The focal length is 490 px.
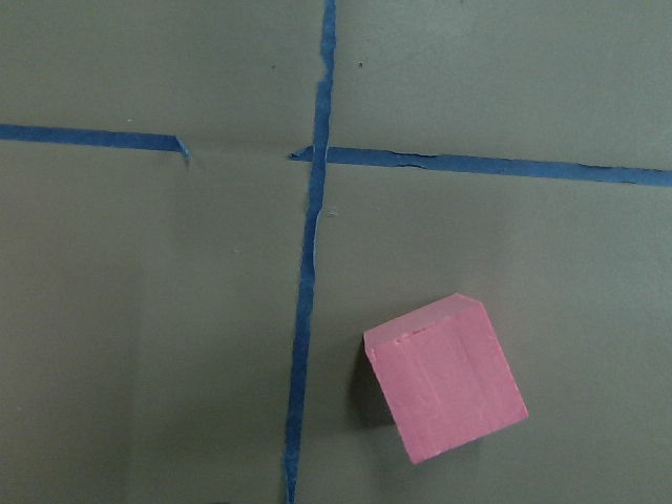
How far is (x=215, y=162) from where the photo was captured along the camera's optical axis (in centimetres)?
30.3

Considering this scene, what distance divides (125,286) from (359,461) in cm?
18.0

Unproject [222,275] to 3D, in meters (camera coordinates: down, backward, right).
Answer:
(0.016, -0.301, -0.071)

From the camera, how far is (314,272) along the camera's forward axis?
11.77 inches

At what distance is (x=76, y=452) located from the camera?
0.301 m

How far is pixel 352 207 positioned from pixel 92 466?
22.8 cm

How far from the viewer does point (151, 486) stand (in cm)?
29.9

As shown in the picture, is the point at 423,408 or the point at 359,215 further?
the point at 359,215

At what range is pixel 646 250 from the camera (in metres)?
0.293

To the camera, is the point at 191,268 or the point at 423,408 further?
the point at 191,268

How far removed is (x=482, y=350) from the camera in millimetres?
236

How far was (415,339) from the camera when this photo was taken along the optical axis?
23.7cm

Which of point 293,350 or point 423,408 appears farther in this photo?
point 293,350

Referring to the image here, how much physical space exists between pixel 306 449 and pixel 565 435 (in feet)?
0.515

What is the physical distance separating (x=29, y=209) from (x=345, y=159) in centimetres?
20.2

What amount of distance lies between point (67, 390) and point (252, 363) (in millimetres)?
117

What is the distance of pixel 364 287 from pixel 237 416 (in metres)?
0.111

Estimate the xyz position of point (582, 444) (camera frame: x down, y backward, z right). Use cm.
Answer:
(11.7, -29.2, 14.7)

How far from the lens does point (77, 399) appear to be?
30.2cm

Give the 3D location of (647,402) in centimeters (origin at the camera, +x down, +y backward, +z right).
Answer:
(9.2, -29.1, 18.7)

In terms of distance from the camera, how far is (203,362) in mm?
300
